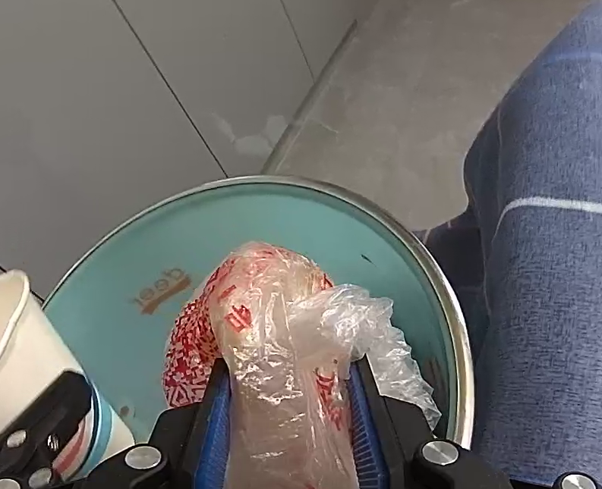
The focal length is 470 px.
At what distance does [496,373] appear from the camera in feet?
0.43

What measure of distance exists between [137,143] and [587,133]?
672 mm

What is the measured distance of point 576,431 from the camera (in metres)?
0.10

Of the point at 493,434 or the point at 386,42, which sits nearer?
the point at 493,434

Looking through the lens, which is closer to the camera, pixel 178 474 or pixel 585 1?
pixel 178 474

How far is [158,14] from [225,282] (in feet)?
2.31

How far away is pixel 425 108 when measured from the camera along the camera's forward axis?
110.0cm

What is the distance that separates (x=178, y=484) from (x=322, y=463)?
0.05 m

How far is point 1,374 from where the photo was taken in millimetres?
120

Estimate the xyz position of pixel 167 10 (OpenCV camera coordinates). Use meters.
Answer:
(-0.219, -0.391, 0.690)

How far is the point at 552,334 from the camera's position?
0.397 ft

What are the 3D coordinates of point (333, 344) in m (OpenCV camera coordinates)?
(0.008, 0.024, 0.113)

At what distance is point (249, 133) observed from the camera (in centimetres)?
96.3

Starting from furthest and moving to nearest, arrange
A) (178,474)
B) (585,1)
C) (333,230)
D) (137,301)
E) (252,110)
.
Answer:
(585,1) → (252,110) → (137,301) → (333,230) → (178,474)

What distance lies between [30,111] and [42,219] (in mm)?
150

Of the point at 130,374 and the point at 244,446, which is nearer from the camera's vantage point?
the point at 244,446

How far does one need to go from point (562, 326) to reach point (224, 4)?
865 mm

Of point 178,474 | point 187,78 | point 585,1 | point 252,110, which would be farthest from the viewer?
point 585,1

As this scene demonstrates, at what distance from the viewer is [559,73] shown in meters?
0.18

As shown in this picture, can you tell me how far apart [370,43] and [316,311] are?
1376mm

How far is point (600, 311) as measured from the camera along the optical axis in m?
0.12

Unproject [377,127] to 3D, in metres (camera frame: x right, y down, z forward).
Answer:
(0.186, -0.283, 1.105)

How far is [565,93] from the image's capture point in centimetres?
17.3
